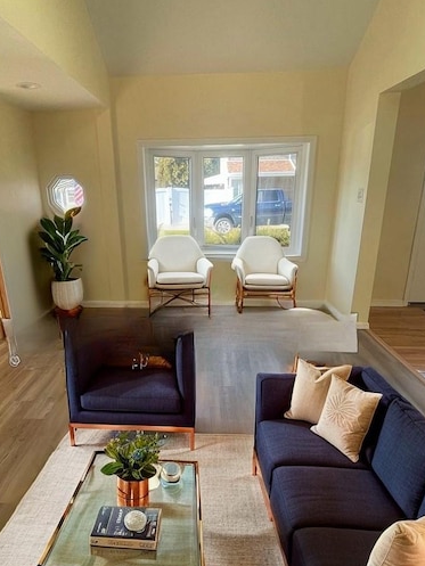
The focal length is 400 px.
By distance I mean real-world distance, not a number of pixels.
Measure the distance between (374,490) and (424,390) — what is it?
1.92m

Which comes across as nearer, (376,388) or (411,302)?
(376,388)

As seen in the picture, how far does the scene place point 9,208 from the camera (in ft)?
14.1

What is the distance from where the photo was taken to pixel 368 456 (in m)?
1.75

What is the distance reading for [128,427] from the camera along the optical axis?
230 cm

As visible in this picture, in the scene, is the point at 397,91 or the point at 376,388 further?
the point at 397,91

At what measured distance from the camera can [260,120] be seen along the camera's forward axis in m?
5.13

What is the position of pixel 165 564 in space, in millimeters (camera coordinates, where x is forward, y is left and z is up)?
(1231, 160, -962)

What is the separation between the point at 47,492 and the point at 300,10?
460 cm

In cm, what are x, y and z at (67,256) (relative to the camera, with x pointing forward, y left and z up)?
(491, 181, 28)

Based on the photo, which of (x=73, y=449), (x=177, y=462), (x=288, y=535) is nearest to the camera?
(x=288, y=535)

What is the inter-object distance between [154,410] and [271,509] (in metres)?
0.89

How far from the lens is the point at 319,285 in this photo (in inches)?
221

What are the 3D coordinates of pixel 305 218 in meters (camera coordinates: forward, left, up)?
(5.41, -1.16, 0.77)

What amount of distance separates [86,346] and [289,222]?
12.6 feet

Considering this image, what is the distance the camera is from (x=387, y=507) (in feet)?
4.87

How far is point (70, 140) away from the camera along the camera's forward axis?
16.7 feet

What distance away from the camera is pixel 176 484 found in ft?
5.25

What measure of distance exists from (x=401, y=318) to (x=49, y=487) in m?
4.31

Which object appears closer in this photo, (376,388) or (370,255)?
(376,388)

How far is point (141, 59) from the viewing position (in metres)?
4.76

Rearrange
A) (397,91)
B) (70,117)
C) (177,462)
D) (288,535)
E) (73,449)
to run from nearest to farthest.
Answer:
(288,535) < (177,462) < (73,449) < (397,91) < (70,117)

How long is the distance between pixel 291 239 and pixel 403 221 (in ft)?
4.39
